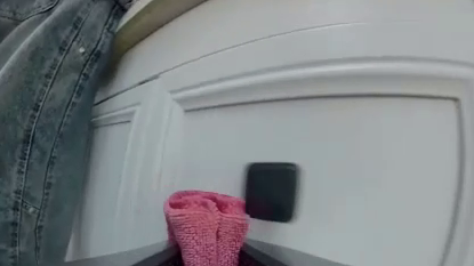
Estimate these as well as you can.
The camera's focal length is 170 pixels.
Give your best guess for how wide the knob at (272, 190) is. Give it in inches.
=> Somewhere near 1.1 in.
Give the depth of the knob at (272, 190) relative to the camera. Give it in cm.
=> Its depth is about 8.4 cm.
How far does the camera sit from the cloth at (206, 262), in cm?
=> About 7.9 cm from the camera.
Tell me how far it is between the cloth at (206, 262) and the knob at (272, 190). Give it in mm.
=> It's about 50 mm.
